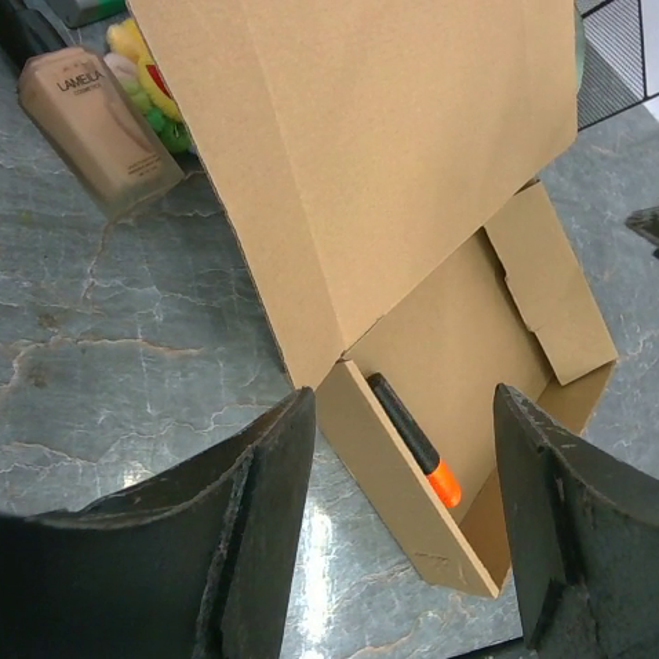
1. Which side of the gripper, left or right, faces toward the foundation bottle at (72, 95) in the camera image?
left
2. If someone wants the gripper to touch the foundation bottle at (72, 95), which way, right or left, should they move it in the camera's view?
left
